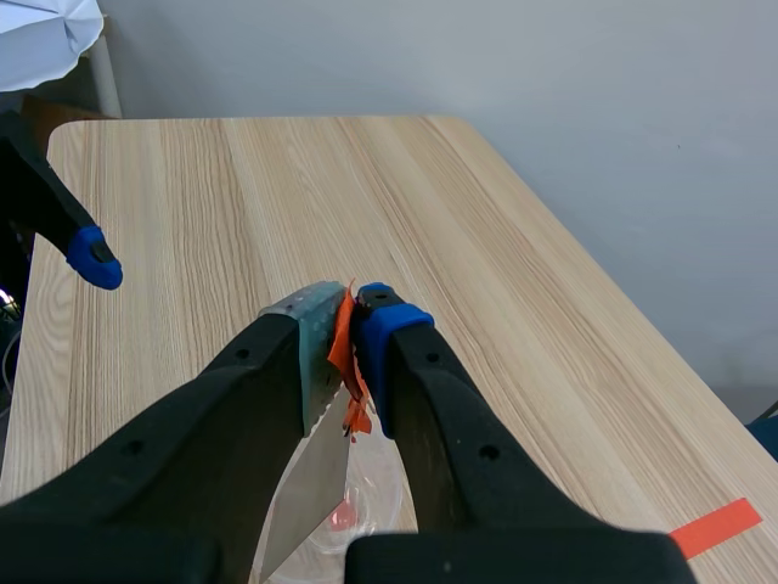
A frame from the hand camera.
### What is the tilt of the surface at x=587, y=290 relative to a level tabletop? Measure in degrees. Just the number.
0

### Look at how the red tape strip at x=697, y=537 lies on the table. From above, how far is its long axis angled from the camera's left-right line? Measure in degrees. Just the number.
21

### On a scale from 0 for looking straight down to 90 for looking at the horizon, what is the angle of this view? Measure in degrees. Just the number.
45

